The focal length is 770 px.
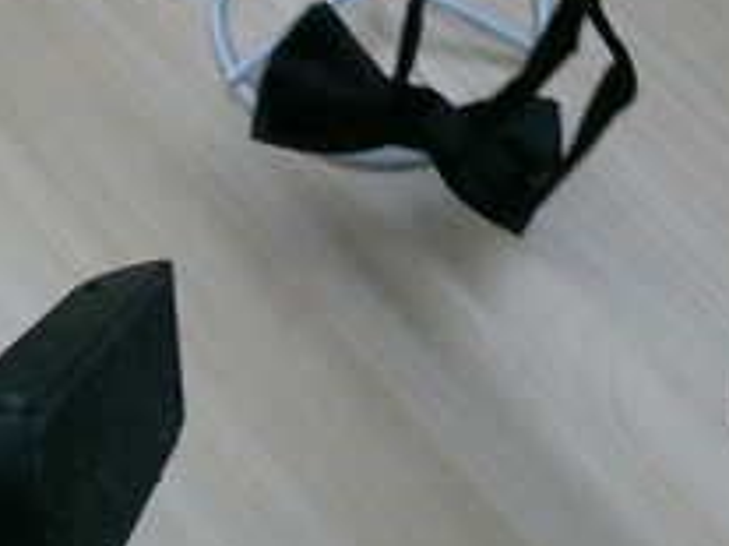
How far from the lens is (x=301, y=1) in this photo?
306 mm

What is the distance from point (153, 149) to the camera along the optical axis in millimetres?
287

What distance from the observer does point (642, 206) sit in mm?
286

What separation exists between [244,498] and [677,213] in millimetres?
189

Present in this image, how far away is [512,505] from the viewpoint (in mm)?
256

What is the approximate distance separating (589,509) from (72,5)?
270 mm

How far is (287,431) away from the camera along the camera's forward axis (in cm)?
26.0

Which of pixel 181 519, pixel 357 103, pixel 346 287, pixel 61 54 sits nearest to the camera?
pixel 357 103

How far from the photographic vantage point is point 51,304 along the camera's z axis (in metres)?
0.27

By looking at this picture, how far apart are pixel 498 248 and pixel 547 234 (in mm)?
20

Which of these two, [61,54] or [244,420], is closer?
[244,420]

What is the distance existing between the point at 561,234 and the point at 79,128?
0.18 metres

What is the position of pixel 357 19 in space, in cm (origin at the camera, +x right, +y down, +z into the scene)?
(-0.3, -10.2, 30.5)

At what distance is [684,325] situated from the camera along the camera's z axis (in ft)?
0.90

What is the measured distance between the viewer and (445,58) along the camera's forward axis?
30.1 cm

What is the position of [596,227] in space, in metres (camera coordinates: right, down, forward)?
(0.087, -0.017, 0.283)

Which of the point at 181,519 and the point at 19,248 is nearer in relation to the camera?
the point at 181,519

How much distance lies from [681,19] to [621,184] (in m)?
0.08

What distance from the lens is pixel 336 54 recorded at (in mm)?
225

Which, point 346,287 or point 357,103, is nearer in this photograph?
point 357,103

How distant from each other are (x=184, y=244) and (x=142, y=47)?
0.08m

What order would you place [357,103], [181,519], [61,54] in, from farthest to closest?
1. [61,54]
2. [181,519]
3. [357,103]

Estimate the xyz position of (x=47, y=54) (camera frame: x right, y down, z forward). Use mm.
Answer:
(-122, -84, 297)
